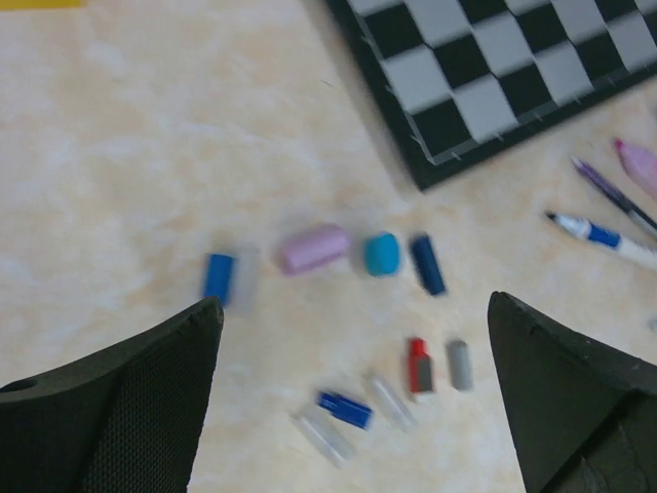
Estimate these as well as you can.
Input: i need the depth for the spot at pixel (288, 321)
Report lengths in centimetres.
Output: around 28.0 centimetres
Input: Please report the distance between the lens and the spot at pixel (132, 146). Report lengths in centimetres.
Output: around 27.6 centimetres
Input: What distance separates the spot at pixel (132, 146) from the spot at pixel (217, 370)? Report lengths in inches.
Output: around 5.7 inches
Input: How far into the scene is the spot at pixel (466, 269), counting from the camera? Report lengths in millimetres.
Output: around 301 millimetres
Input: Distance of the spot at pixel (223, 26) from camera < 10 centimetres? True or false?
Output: false
